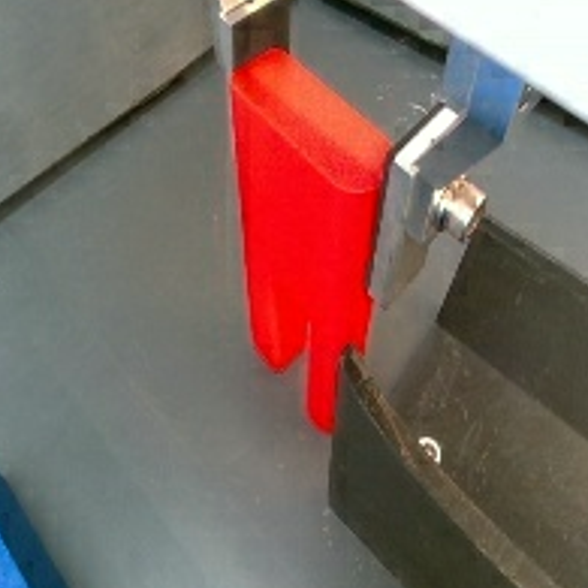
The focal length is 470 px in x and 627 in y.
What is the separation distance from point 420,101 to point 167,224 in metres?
0.167

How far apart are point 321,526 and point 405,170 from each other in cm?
10.7

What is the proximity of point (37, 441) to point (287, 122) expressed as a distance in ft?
0.473

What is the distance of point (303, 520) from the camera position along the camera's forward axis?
175mm

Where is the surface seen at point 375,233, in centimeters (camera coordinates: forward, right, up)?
(13.6, 2.3, 1.3)

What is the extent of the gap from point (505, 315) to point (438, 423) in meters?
0.044

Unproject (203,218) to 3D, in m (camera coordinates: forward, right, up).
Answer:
(0.252, -0.048, 0.030)

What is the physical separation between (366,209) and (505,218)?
5.87 inches

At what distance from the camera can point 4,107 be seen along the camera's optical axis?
0.827 feet

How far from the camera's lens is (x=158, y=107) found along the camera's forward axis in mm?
301

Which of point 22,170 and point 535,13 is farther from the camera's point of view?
point 22,170

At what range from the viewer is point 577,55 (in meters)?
0.061

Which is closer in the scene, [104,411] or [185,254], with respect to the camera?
[104,411]

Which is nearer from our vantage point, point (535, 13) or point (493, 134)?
point (535, 13)

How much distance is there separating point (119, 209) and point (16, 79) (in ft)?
0.254

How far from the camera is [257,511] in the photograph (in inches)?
6.98

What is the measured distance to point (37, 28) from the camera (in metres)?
0.261

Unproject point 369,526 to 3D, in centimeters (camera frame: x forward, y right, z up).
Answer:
(15.9, 2.5, -5.9)

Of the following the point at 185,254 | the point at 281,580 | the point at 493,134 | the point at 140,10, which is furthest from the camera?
the point at 140,10

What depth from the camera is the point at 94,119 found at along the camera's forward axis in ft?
0.912

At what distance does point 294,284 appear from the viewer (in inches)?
6.47

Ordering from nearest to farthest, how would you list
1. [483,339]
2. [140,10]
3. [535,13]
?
[535,13], [483,339], [140,10]

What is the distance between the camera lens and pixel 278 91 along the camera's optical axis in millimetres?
144
